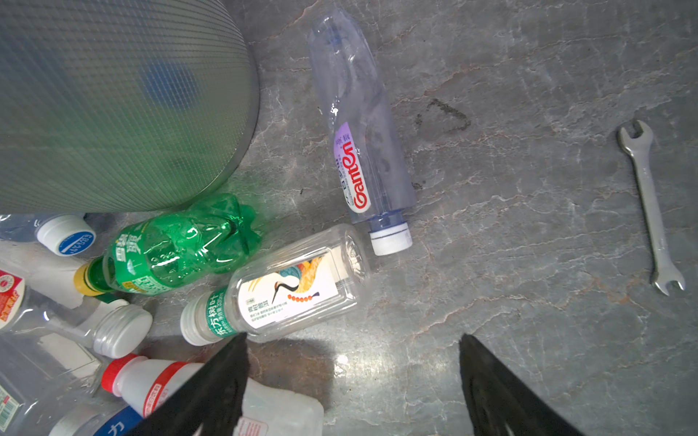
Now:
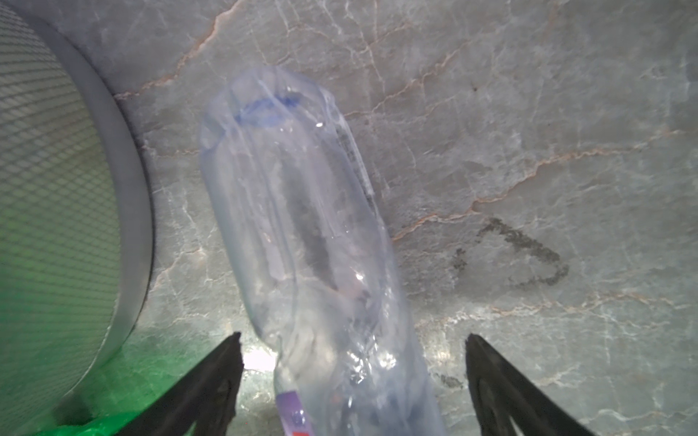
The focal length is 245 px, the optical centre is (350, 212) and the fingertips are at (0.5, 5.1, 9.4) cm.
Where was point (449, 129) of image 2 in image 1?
[413, 57]
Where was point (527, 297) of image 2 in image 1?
[452, 137]
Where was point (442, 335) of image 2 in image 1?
[411, 159]
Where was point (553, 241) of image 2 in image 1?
[462, 108]
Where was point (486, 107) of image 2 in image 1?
[429, 48]
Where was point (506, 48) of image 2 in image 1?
[437, 24]
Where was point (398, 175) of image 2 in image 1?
[389, 79]
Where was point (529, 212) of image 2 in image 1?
[451, 95]
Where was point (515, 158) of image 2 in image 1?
[443, 70]
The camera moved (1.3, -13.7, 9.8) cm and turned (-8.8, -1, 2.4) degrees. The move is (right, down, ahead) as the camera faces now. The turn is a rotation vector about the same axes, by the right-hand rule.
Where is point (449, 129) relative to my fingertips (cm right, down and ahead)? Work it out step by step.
Same point in image 1: (413, 57)
Lens distortion: small, but non-square pixels can throw off triangulation
Estimated depth: about 10.7 cm
Right of the camera: about 4.3 cm
Down from the camera: about -3.4 cm
Offset = (right, down, depth) - fingertips = (4.3, -3.4, 10.7) - (0.5, 5.1, 9.4) = (3.8, -8.5, 1.3) cm
Between the fingers? no
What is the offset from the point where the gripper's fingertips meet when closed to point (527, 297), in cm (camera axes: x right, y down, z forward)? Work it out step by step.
Same point in image 1: (452, 137)
Lens distortion: small, but non-square pixels can throw off triangulation
Estimated depth: about 11.1 cm
Right of the camera: about 8.0 cm
Down from the camera: about 3.6 cm
Offset = (right, down, depth) - fingertips = (8.0, 3.6, 11.1) - (0.5, 5.1, 9.4) = (7.5, -1.5, 1.7) cm
Between the fingers? no
